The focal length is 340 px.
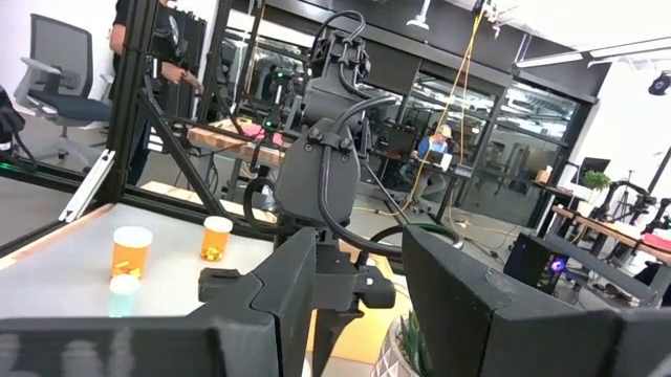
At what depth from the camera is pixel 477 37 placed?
436.1 centimetres

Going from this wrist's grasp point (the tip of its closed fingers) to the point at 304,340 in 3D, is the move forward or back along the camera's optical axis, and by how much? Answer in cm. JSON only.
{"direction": "back", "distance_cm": 2.6}

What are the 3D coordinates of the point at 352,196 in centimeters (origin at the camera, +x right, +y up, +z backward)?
(1.3, -0.8, -24.4)

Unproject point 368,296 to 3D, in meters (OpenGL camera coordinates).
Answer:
(0.032, -0.105, -0.320)

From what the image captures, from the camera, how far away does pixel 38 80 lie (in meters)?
2.694

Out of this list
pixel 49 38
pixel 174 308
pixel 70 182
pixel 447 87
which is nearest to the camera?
pixel 174 308

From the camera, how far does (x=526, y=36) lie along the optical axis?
436.0 cm

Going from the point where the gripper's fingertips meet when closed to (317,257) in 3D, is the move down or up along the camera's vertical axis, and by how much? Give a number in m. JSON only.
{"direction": "down", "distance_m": 0.039}

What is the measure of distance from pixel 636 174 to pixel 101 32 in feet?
18.679

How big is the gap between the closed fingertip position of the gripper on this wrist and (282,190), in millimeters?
137

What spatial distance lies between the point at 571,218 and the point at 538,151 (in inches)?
68.31

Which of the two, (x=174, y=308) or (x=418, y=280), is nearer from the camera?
(x=418, y=280)

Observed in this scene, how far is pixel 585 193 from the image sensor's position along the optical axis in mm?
3344

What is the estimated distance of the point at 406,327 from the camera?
0.316 meters

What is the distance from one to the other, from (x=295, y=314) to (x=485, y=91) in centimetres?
503.4

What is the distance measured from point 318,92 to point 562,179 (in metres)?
4.674

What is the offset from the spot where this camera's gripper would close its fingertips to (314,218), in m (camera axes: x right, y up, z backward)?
(-0.024, -0.005, -0.130)

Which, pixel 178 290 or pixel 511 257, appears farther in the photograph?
pixel 511 257

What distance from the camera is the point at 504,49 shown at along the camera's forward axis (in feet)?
14.462

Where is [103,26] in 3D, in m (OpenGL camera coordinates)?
(-2.082, 1.429, -3.051)

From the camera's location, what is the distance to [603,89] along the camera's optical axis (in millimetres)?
4531

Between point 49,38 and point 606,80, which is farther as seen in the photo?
point 606,80

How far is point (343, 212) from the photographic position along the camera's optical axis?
0.791 feet

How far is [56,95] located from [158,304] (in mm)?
3260

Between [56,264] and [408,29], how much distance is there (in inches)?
181.12

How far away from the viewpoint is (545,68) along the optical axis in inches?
176.24

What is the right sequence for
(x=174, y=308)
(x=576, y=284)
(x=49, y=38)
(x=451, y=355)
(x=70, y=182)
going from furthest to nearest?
(x=576, y=284) > (x=49, y=38) > (x=70, y=182) > (x=174, y=308) > (x=451, y=355)
